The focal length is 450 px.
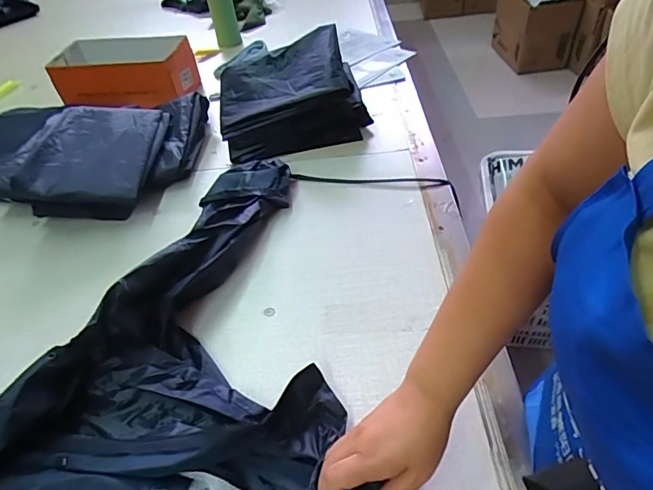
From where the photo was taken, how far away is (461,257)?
66.0 cm

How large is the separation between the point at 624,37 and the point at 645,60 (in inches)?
1.13

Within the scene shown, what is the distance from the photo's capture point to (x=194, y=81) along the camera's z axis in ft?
3.618

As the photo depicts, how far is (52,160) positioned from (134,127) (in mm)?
156

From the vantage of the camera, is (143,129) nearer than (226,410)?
No

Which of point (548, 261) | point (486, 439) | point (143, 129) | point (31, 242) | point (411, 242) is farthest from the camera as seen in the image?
point (143, 129)

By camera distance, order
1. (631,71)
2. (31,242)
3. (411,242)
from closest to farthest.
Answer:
(631,71) < (411,242) < (31,242)

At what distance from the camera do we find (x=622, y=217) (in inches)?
8.56

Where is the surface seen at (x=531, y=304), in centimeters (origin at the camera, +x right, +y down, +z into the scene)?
(17.6, 5.1, 38.7)

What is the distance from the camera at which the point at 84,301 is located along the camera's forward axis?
66.7 centimetres

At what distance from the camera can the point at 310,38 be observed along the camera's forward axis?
0.959 metres

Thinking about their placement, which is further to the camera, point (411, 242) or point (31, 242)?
point (31, 242)

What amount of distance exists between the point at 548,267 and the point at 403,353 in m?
0.228

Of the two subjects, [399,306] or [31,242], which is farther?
[31,242]

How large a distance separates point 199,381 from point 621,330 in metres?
0.453

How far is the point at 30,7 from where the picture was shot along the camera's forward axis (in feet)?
4.825

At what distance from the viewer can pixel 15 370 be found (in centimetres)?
59.6

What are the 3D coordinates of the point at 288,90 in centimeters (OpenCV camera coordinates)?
(-7.6, -30.6, 89.2)

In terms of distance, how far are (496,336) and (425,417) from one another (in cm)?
9.4

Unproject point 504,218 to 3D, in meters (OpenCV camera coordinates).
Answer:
(0.151, -0.022, 0.380)

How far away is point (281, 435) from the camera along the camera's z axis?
1.538 feet

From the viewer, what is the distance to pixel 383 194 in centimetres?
77.7

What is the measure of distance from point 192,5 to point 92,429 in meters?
1.384
